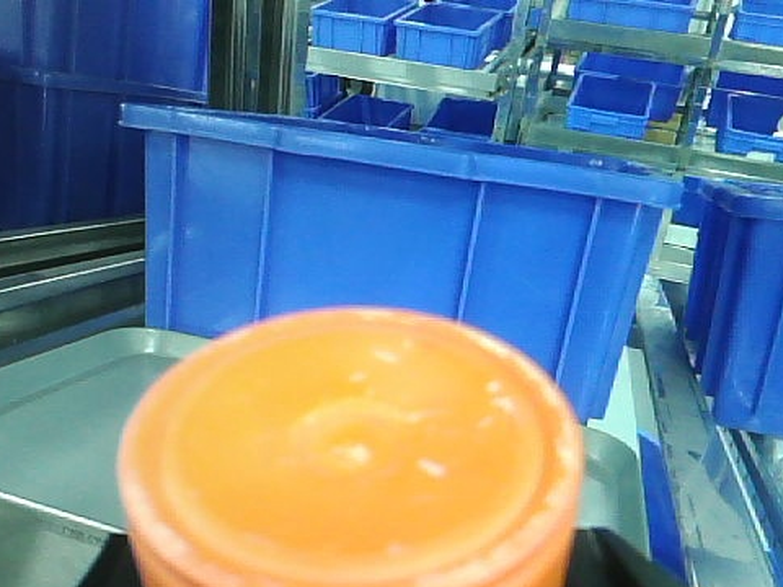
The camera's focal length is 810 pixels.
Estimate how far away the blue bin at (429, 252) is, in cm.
52.3
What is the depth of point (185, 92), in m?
1.037
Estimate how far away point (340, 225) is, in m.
0.518
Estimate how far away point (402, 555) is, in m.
0.071
